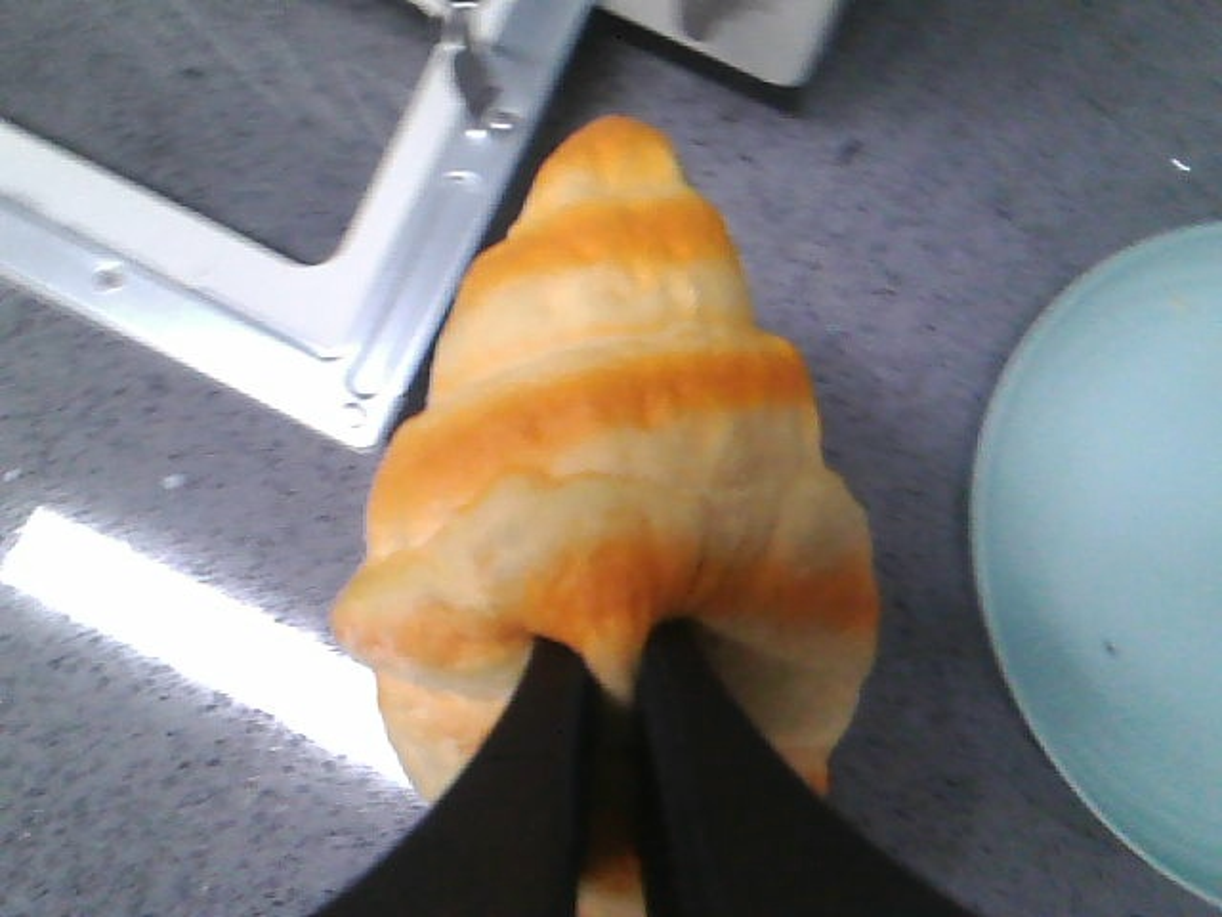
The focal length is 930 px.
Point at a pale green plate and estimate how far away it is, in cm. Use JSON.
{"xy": [1096, 488], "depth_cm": 30.4}
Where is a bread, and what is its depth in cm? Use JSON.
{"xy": [608, 469], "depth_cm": 11.4}
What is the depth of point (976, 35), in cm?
33.5
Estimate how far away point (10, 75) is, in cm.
30.7
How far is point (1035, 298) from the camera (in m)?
0.32
